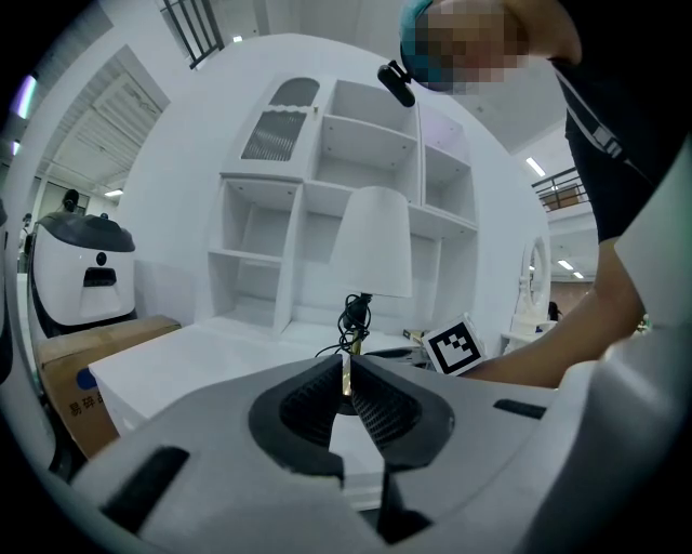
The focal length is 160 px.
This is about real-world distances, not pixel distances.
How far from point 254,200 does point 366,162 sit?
0.56m

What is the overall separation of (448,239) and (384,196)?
26.26 inches

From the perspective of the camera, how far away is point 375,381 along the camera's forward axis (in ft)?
0.25

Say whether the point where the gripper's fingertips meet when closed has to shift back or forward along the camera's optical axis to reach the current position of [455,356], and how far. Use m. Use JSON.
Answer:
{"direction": "forward", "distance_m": 0.059}

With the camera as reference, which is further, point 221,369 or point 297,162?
point 297,162

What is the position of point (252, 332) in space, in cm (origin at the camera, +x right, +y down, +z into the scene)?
(-30.3, 18.4, 46.3)

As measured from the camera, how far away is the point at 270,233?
663mm

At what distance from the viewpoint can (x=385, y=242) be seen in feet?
0.71

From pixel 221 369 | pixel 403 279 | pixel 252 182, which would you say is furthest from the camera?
pixel 252 182

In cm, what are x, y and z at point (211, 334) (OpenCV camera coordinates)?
(-39.1, 17.2, 37.5)

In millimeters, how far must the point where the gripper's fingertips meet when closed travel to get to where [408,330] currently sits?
709

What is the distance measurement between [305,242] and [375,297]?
0.40m

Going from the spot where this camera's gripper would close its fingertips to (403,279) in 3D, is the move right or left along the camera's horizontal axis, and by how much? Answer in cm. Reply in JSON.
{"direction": "right", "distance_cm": 7.1}

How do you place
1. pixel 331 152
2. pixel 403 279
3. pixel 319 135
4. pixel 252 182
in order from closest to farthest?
pixel 403 279
pixel 252 182
pixel 319 135
pixel 331 152

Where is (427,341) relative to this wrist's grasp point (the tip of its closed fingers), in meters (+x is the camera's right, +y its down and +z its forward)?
(0.096, 0.032, 0.081)

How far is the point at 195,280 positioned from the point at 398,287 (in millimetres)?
584

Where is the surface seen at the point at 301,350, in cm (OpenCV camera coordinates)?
(-13.2, 21.3, 43.2)

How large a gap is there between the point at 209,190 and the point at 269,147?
24.6 centimetres

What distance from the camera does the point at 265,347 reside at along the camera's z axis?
39.8cm

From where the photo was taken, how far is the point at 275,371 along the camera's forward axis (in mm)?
73

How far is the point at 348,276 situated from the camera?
217 millimetres

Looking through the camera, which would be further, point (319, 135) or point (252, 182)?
point (319, 135)

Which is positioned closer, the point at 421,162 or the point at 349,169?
the point at 421,162

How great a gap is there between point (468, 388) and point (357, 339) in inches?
8.85

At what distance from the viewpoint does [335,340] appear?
0.55 metres

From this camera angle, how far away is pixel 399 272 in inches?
8.60

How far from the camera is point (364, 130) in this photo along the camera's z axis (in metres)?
0.52
